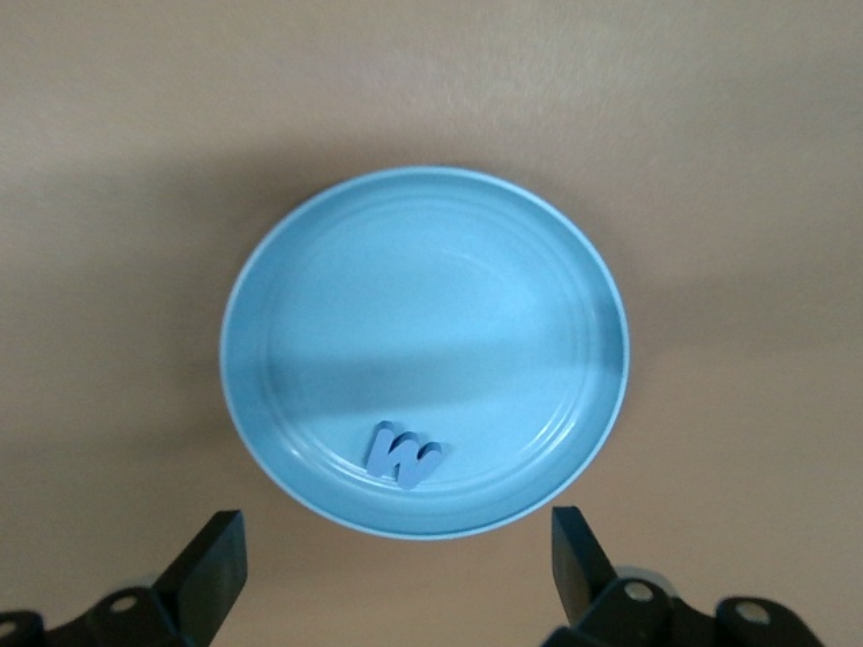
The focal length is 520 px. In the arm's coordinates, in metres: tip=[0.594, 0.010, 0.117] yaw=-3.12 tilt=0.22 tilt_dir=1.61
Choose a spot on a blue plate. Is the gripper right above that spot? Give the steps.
Blue plate: at (432, 298)
Where the gripper would land: (410, 366)
Error right in the picture: about 0.012 m
Error up in the picture: about 0.037 m
Picture right, in the arm's axes = (cos(yaw), sin(yaw)) = (cos(-3.12), sin(-3.12)) = (-1.000, -0.022)
Picture up, in the arm's axes = (-sin(yaw), cos(yaw)) = (0.022, -1.000)
Move = error right * picture right + error up * picture up = 0.012 * (-1.000, -0.022) + 0.037 * (0.022, -1.000) = (-0.011, -0.037) m
Goal = tip + move = (0.594, 0.010) + (-0.011, -0.037) = (0.583, -0.027) m
Length of the move = sqrt((-0.011)^2 + (-0.037)^2) = 0.039 m
Lined up (within 0.02 m)? 0.039 >= 0.02, so no
